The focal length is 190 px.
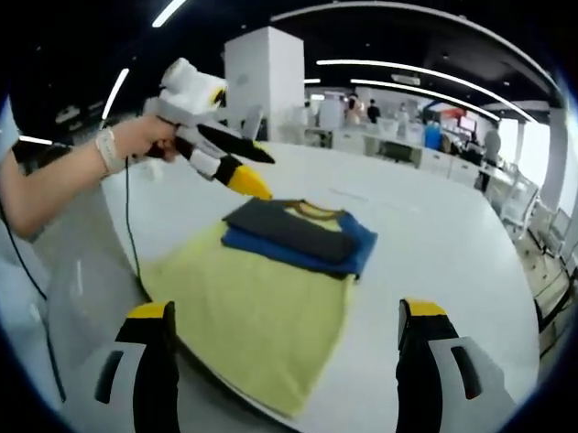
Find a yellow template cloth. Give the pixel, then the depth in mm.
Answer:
(256, 319), 244 mm

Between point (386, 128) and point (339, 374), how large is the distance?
8.203 feet

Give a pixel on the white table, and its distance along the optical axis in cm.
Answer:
(436,235), 39.7 cm

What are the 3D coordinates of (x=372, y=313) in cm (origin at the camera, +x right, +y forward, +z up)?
(12.5, 24.5, -14.5)

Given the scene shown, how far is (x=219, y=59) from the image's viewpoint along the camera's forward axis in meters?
2.86

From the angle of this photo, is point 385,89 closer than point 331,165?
No

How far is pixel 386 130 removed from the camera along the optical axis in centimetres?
201.5

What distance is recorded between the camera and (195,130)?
0.623 feet

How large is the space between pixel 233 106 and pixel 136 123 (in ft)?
11.40

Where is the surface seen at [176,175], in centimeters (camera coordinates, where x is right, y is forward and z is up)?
(-55.9, 83.6, 20.7)

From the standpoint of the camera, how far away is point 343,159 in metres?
0.98

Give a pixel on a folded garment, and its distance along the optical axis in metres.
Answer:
(295,238), 0.402 metres

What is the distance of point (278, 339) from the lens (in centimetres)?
21.9

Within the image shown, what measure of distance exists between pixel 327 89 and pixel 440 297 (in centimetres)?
851.5

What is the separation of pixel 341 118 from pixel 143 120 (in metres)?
2.71

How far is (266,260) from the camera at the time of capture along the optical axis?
35.1 centimetres

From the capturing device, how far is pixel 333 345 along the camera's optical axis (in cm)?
20.5

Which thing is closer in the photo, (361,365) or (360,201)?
(361,365)

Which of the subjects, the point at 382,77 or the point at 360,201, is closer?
the point at 360,201

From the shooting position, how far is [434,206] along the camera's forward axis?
53.6 cm
